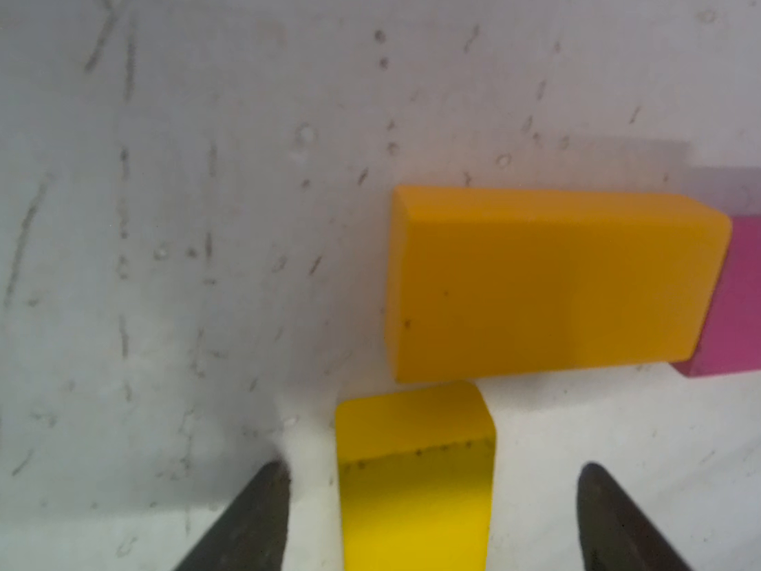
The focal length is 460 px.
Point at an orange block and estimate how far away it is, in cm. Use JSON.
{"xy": [547, 286], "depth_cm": 7.8}
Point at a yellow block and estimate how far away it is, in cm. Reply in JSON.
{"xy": [413, 535], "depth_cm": 8.9}
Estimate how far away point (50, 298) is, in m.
0.074
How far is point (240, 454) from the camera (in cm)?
9.2
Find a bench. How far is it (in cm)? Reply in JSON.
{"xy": [73, 176], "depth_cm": 6.9}
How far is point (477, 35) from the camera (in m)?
0.076
